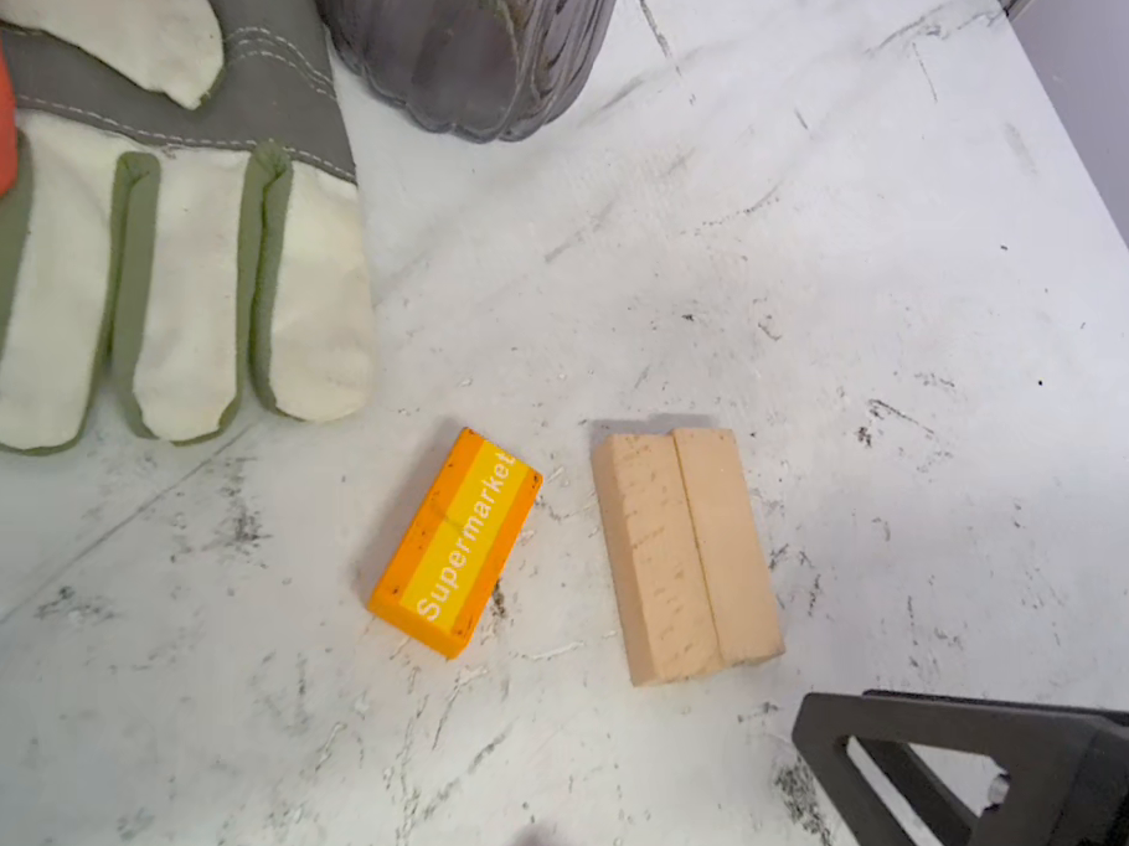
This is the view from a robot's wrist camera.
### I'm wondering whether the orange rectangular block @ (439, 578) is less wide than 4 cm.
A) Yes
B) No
A

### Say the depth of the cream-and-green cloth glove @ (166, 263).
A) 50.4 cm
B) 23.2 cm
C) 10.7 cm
B

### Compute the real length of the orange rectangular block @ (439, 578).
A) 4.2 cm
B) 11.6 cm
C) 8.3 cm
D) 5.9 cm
D

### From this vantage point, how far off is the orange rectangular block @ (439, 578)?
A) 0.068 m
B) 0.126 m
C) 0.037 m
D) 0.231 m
D

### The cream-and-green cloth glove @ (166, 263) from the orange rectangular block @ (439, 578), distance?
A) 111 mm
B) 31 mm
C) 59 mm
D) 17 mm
A

